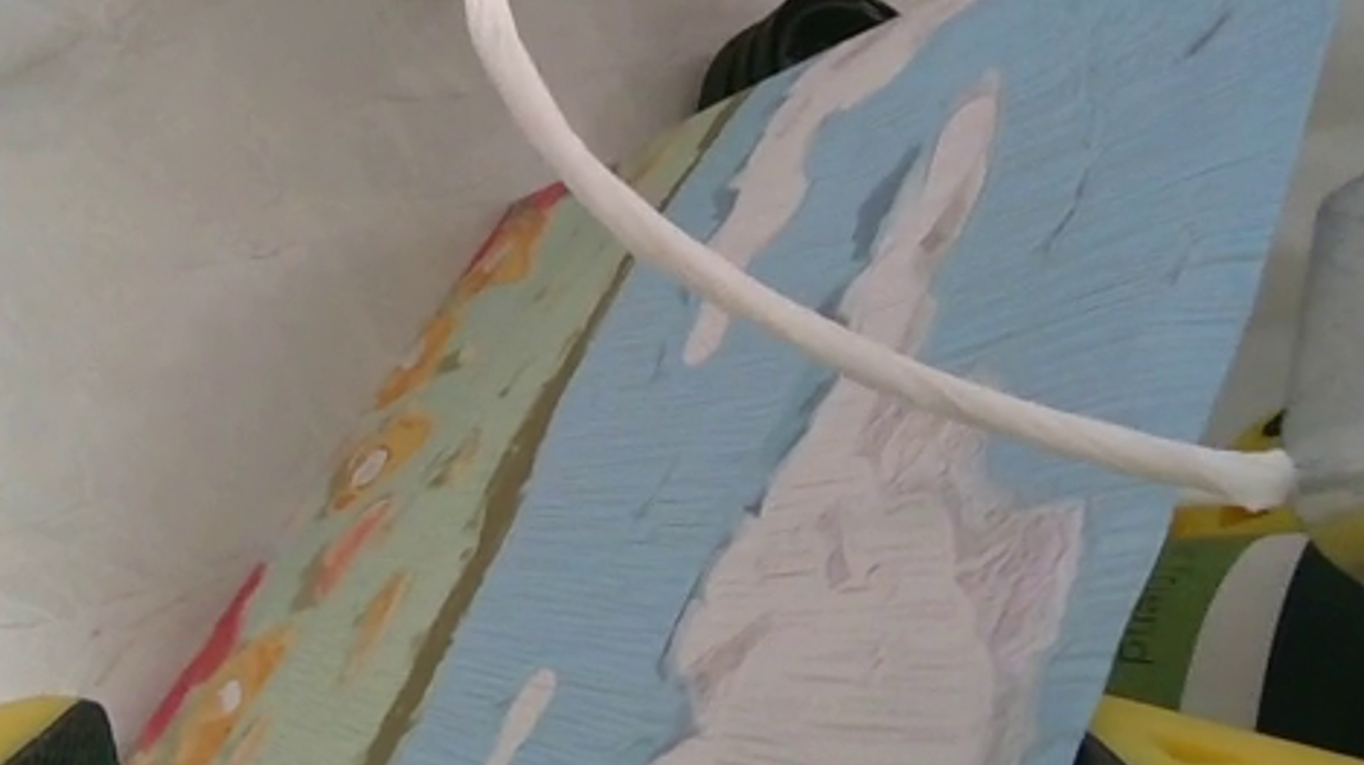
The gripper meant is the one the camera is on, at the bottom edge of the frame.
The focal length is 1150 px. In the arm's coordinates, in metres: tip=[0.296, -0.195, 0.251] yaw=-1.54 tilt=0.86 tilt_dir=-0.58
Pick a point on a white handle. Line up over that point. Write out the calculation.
White handle: pixel (1257, 481)
Spot straight below the gripper: (30, 637)
Error right in the picture ≈ 0.032 m
Error up in the picture ≈ 0.020 m
Picture right, in the arm's axes = (cos(yaw), sin(yaw)) = (cos(-1.54), sin(-1.54)) = (0.031, -1.000)
Picture up, in the arm's axes = (-sin(yaw), cos(yaw)) = (1.000, 0.031)
Move = error right · picture right + error up · picture up = 0.032 · (0.031, -1.000) + 0.020 · (1.000, 0.031) = (0.021, -0.031) m
Goal = tip + move = (0.296, -0.195) + (0.021, -0.031) = (0.317, -0.226) m
Length of the move = √(0.021² + (-0.031)²) = 0.037 m
Already lined up (within 0.02 m)? 0.037 ≥ 0.02, so no
